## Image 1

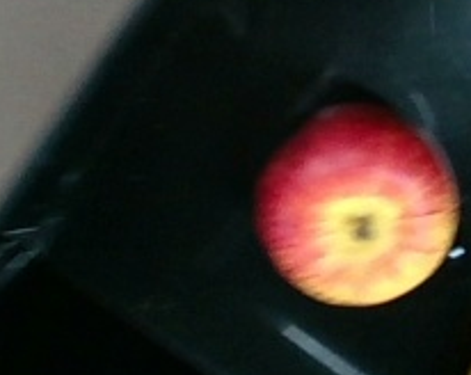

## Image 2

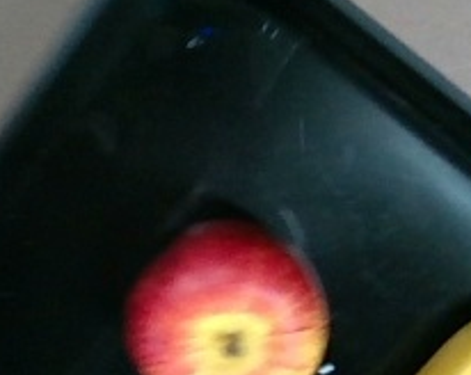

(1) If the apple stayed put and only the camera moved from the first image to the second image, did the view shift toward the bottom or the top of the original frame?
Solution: the top
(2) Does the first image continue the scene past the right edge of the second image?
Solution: no
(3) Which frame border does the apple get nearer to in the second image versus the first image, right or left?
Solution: left
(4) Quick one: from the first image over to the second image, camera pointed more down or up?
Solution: up
